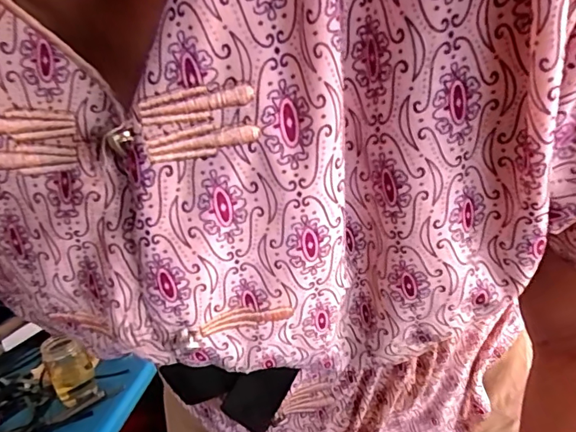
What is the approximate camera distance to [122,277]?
0.167 m

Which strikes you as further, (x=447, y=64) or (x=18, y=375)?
(x=18, y=375)

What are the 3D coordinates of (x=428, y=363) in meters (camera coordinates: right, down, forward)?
(0.097, 0.102, 0.320)

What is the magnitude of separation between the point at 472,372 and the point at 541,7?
0.319 m

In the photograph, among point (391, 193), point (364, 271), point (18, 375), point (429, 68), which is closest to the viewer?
point (429, 68)

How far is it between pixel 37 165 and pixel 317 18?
0.350 feet

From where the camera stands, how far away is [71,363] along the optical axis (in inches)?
36.29

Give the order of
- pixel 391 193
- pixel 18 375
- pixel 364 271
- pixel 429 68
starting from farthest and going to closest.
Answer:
pixel 18 375 → pixel 364 271 → pixel 391 193 → pixel 429 68

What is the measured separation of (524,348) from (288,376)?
9.52 inches

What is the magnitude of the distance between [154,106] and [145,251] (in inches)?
1.92

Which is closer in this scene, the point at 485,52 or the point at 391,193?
the point at 485,52

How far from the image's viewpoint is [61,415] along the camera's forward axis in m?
0.906

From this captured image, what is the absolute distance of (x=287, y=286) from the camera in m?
0.169

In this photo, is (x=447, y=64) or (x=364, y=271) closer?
(x=447, y=64)

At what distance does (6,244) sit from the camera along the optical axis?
0.172m

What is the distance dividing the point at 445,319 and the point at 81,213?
0.481ft

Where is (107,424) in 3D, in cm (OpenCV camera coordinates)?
(-33.8, 38.9, 86.6)

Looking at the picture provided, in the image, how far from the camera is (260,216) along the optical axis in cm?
15.5

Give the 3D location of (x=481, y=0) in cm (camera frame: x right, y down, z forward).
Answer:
(5.5, -6.1, 13.1)

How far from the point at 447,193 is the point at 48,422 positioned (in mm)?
997

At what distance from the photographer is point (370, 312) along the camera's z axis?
0.205 meters

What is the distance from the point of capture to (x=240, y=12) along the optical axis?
13.1cm

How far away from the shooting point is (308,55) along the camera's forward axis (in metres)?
0.131
